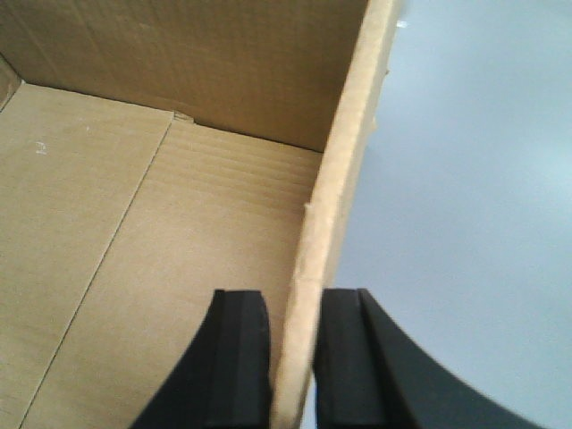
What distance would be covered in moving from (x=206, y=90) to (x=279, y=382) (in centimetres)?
25.8

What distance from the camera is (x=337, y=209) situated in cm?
11.4

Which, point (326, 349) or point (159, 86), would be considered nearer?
point (326, 349)

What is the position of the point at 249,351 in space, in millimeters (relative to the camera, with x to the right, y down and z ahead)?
(-7, 29, 84)

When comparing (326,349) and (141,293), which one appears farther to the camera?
(141,293)

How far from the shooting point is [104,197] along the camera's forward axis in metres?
0.332

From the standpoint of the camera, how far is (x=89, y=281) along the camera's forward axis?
30.4cm

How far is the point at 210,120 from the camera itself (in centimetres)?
34.7

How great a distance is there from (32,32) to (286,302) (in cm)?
25.8

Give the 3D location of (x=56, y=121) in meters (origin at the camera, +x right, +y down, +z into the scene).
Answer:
(-0.189, -0.065, 0.368)

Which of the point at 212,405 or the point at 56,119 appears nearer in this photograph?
the point at 212,405

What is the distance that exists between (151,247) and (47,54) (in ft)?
0.542

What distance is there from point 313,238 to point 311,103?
7.73 inches

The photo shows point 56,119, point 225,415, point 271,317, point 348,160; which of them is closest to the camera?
point 225,415

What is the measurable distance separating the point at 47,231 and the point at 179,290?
4.36 inches

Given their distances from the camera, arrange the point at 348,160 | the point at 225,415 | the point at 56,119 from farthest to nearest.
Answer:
the point at 56,119, the point at 348,160, the point at 225,415

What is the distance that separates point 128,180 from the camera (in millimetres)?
338

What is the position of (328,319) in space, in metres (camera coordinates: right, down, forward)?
(0.010, 0.026, 0.097)

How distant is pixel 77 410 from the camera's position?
268 mm

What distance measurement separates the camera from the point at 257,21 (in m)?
0.241

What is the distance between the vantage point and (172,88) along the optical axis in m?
0.326

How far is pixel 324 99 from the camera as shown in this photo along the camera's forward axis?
11.17 inches

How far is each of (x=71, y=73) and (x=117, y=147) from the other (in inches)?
2.62
